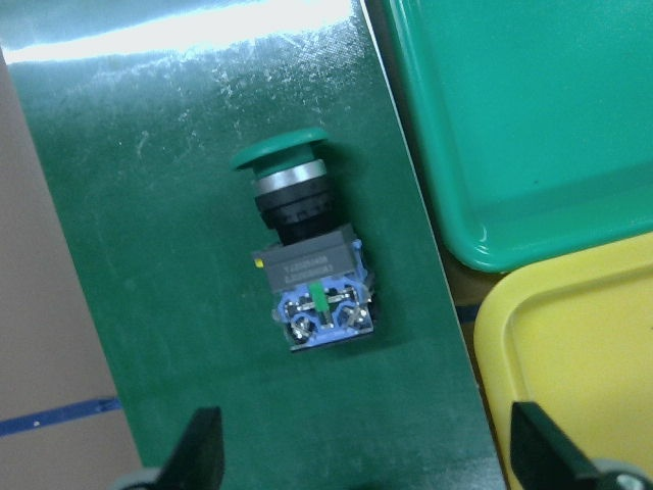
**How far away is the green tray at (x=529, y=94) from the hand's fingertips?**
181mm

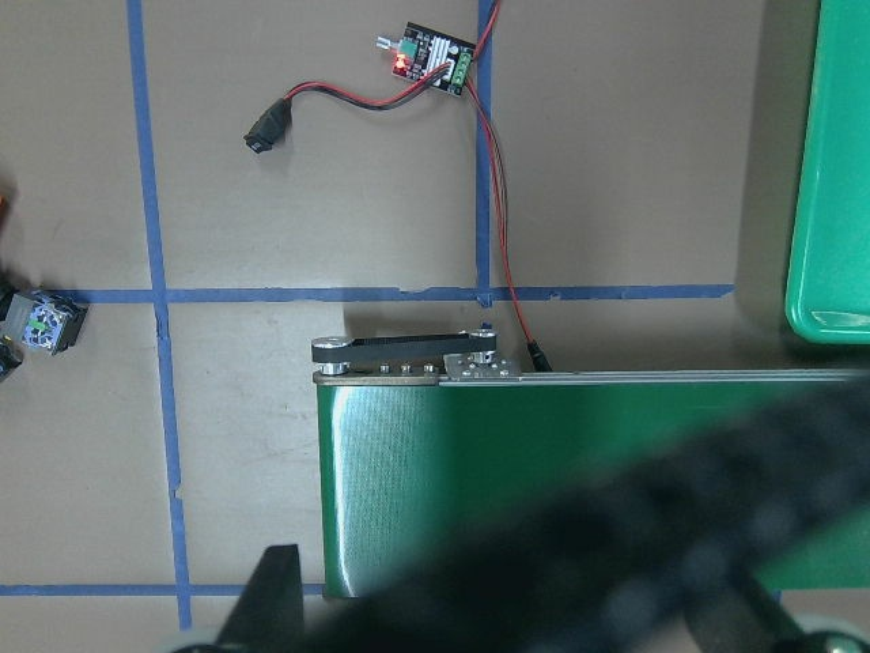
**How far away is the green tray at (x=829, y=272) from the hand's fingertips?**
418mm

